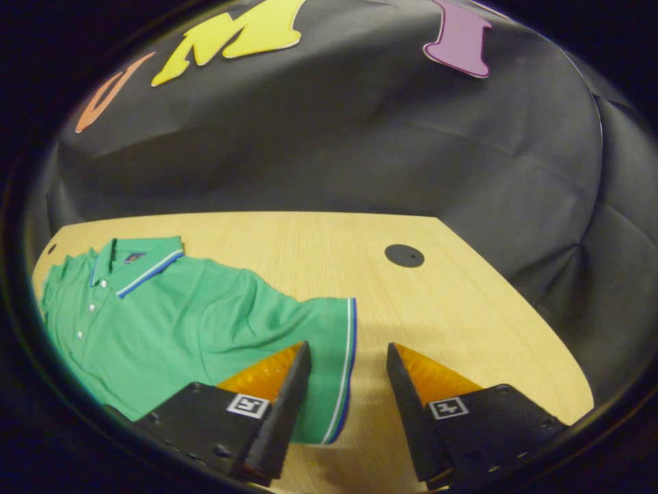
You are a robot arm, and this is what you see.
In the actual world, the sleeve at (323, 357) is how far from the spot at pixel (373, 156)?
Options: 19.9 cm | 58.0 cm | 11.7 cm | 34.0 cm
34.0 cm
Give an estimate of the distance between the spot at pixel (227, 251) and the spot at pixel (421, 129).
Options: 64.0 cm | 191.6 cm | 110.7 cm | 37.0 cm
37.0 cm
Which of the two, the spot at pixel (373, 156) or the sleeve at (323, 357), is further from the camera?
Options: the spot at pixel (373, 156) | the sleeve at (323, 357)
the spot at pixel (373, 156)
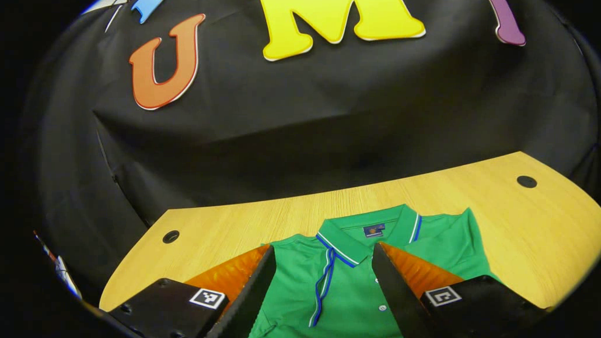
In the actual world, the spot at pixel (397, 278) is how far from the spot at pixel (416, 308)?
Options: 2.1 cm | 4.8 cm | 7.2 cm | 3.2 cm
3.2 cm
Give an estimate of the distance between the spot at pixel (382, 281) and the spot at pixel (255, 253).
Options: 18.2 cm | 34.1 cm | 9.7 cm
9.7 cm
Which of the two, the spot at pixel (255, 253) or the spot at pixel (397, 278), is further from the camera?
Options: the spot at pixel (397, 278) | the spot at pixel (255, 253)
the spot at pixel (255, 253)
